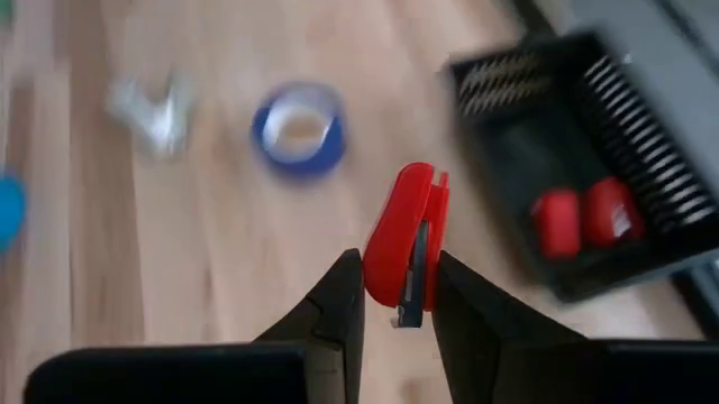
Input: Give me the direct distance from point <434, 136> to point <218, 317>. (Unit: centimeters) Roughly is fine. Answer in JSON.
Output: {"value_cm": 19}
Input: Point <646, 128> vs the small red stapler at <396, 219>: how much deeper into the scene is the first in centimeters? Roughly is fine. Answer in JSON.
Output: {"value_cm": 12}
Input: Please tell me the depth of point <434, 136> as seen from the camera. (Unit: centimeters) Roughly is fine. Answer in JSON.
Output: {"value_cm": 27}
Input: Out of point <425, 207> and point <326, 176>, which one is the farther away? Answer in JSON.
Output: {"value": "point <326, 176>"}
